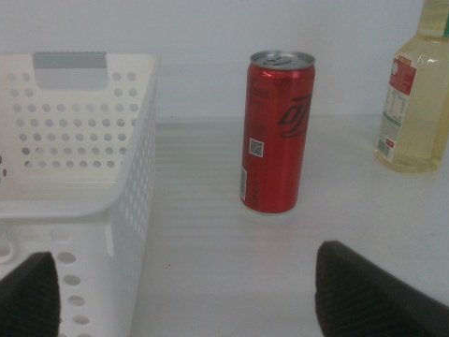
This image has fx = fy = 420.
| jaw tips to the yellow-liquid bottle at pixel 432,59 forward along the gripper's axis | 334 mm |
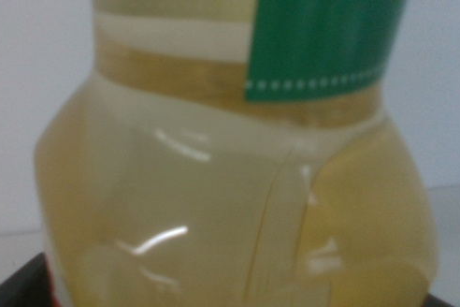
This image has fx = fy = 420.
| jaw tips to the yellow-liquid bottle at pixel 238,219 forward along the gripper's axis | 137 mm |
